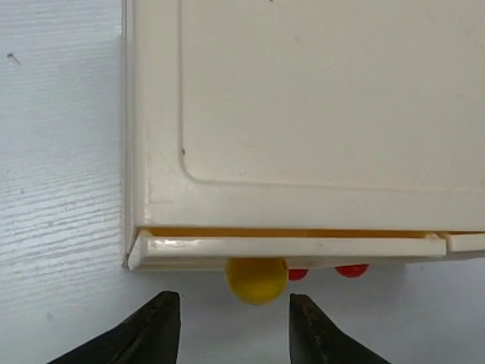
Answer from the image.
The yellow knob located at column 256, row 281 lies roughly 1.5 cm from the fingertips.
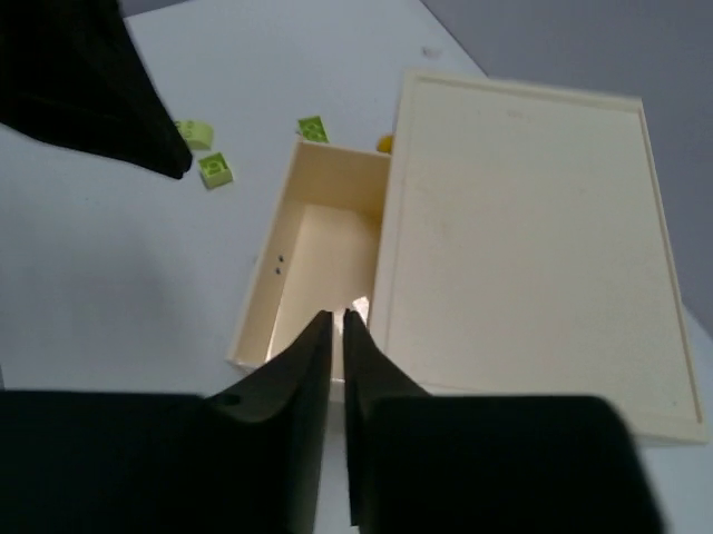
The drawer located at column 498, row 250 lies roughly 13.7 cm from the fingertips.
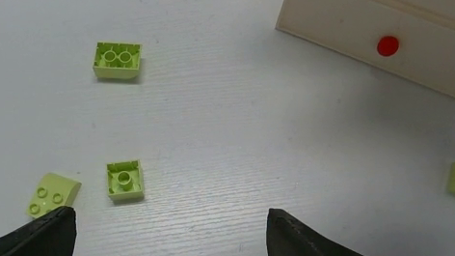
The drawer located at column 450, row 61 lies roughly 35.5 cm from the fingertips.
